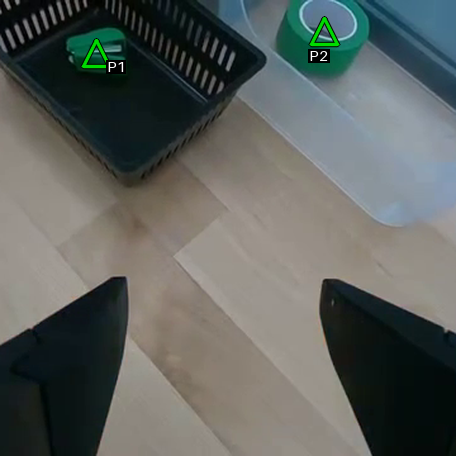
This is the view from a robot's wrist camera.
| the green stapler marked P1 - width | 1.4 inches |
